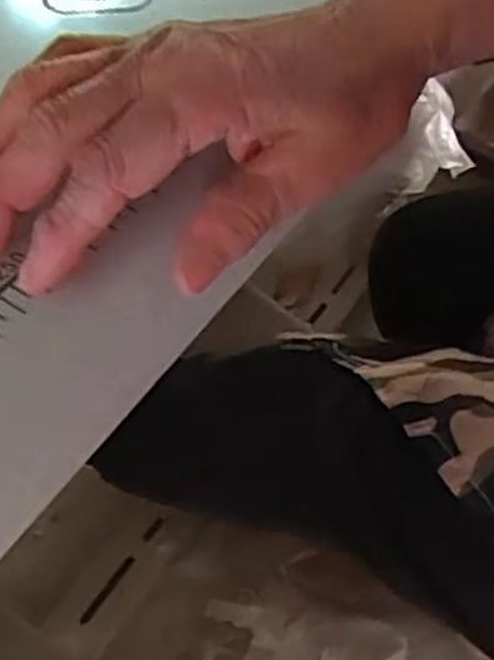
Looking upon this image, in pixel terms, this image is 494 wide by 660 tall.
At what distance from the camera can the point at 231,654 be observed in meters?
0.801

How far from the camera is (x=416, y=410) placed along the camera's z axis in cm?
43.0

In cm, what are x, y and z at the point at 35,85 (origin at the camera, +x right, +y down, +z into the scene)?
(-6.3, -7.4, 24.9)

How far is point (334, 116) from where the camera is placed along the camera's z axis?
0.251m

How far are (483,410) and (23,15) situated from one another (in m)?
0.289

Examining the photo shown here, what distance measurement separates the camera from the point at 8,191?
240mm

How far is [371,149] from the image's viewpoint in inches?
10.56

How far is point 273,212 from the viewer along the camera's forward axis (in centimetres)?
25.0

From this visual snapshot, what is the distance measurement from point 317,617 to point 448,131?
0.524m

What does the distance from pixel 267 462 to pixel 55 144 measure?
0.237 m

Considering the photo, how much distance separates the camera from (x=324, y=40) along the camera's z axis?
24.8 centimetres

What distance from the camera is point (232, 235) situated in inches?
9.66

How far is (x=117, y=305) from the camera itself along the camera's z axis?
0.255 metres

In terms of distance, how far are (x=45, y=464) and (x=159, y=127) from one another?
0.339 ft

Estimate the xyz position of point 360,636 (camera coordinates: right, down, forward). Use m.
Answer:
(0.118, 0.317, 0.815)

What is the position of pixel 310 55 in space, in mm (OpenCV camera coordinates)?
(20, -84, 243)

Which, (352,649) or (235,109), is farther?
(352,649)

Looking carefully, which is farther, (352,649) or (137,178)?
(352,649)

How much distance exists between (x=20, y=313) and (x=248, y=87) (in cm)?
9.4

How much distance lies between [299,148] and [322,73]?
0.024 meters
